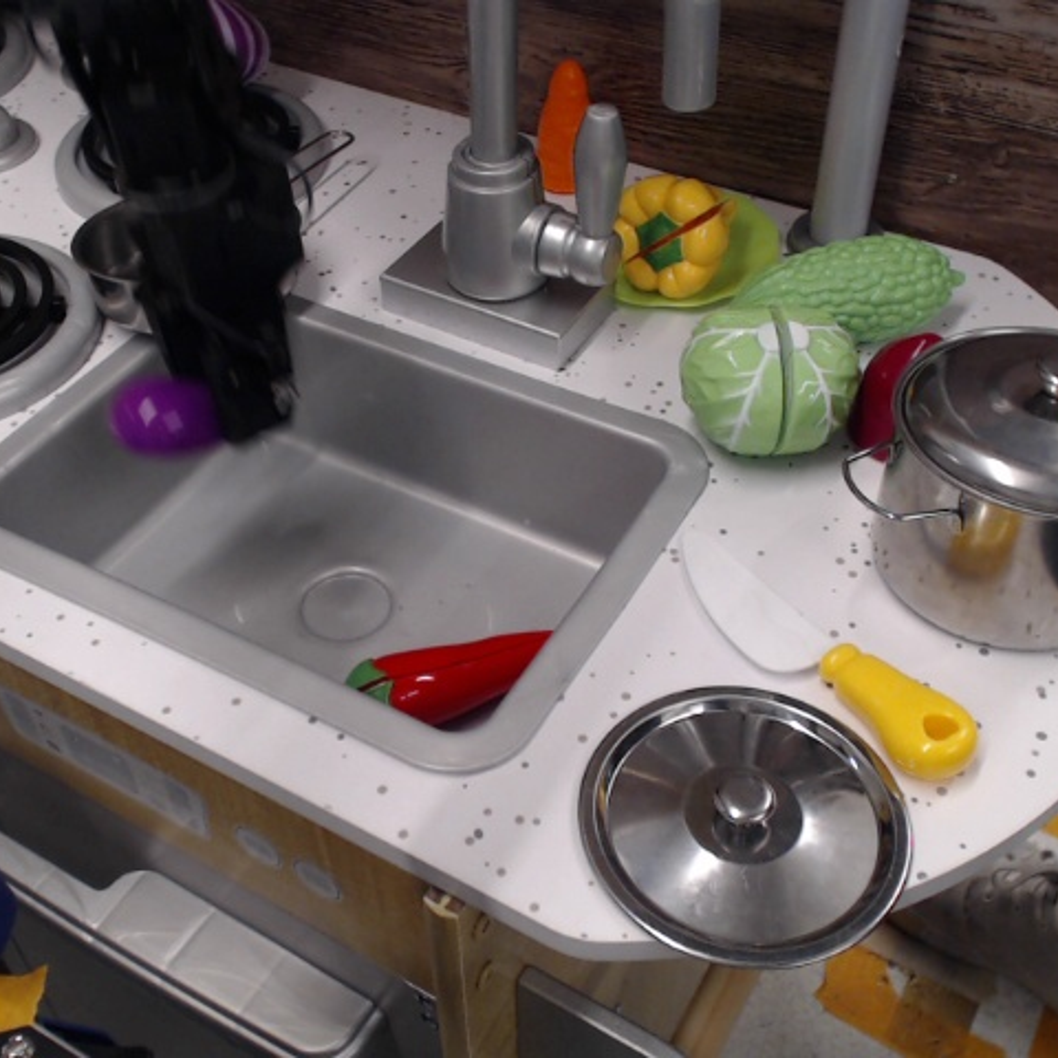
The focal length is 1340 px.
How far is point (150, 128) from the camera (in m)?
0.434
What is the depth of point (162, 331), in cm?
51.4
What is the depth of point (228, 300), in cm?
47.6
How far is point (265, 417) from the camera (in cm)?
51.7
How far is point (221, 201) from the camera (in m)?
0.459
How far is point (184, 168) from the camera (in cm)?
44.4
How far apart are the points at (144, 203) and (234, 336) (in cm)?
5.7
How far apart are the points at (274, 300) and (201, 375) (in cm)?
7.8
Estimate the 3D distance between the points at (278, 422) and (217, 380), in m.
0.040
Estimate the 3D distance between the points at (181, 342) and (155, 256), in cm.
4.7
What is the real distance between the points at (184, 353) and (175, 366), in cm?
0.6
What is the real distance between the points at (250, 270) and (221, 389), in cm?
4.4
